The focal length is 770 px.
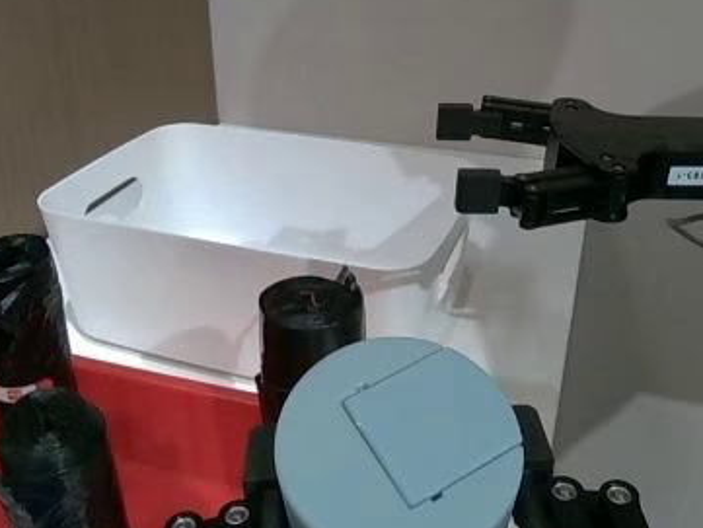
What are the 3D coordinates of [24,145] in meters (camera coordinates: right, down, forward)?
(-0.298, -0.108, 0.694)

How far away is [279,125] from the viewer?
99.8cm

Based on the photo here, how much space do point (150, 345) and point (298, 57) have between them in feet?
1.621

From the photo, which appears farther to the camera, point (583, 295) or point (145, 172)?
point (583, 295)

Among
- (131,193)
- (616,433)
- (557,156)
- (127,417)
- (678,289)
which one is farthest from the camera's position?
(616,433)

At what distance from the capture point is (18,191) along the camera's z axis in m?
0.700

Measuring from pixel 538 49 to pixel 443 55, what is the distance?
0.365 feet

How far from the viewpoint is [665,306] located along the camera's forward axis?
986 mm

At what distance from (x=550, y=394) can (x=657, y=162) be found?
253 mm

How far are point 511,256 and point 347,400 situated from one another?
1.879 feet

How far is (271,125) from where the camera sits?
1.001 metres

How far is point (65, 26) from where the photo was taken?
712 millimetres

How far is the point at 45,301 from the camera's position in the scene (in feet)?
1.296

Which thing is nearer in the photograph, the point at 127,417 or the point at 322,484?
the point at 322,484

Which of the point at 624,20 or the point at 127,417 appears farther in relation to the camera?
the point at 624,20

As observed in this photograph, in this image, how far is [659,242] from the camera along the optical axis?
947mm

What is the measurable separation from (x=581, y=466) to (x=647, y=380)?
0.601 feet

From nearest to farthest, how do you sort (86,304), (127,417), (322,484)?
(322,484), (127,417), (86,304)

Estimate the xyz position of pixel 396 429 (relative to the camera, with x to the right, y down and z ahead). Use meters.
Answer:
(0.009, 0.034, 0.164)

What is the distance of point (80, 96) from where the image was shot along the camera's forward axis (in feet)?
2.479

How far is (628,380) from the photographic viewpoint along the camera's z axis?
105.5 centimetres

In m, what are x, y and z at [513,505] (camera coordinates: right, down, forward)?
(0.034, 0.051, 0.167)

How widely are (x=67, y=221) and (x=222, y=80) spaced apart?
0.503m
